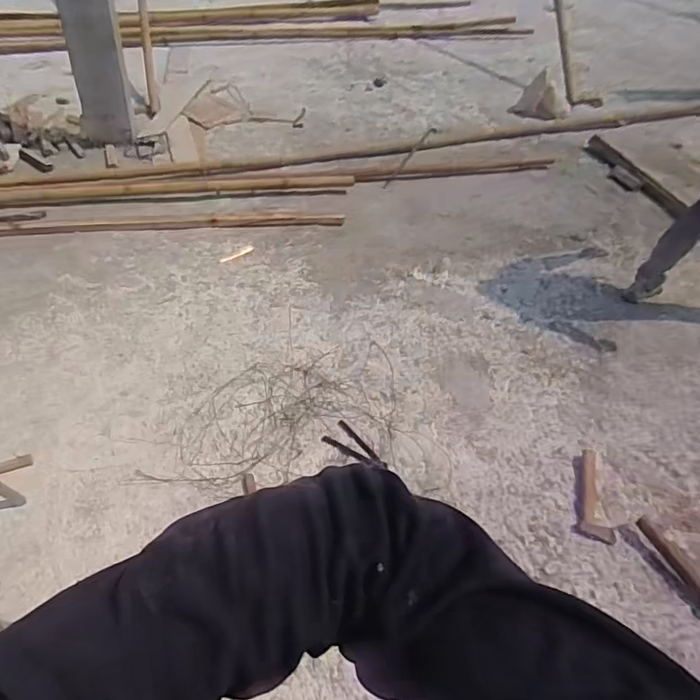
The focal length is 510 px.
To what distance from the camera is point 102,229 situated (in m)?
2.572

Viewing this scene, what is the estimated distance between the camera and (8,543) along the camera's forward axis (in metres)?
1.362

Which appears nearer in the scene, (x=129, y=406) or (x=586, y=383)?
(x=129, y=406)

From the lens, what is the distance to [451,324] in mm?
2376

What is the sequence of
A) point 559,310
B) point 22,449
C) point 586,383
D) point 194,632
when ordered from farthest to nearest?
point 559,310
point 586,383
point 22,449
point 194,632

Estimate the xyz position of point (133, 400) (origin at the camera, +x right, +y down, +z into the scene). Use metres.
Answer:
(-0.822, 0.186, 1.838)

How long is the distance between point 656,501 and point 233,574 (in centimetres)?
199.1

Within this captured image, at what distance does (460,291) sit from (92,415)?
1718 millimetres

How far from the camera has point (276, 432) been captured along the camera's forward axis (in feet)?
5.871

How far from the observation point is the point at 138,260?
2445 millimetres

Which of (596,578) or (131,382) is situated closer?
(596,578)

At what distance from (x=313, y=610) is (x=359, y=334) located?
1.996 meters

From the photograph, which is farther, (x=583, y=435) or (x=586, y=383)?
(x=586, y=383)

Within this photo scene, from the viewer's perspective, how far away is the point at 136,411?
180.6 centimetres

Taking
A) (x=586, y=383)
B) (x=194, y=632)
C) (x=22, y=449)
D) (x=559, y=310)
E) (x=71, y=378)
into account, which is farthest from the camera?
(x=559, y=310)

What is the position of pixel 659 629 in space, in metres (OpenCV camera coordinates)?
(0.865, 0.800, 1.566)

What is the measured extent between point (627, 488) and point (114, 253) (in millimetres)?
2373

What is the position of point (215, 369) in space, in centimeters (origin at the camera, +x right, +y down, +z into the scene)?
(-53.8, 7.4, 199.6)

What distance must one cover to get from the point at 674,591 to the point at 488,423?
718mm

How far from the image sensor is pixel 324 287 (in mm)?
2433

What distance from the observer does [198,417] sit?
1.814 m

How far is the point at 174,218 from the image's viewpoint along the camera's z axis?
268.6 centimetres

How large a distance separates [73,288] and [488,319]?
1.873 meters
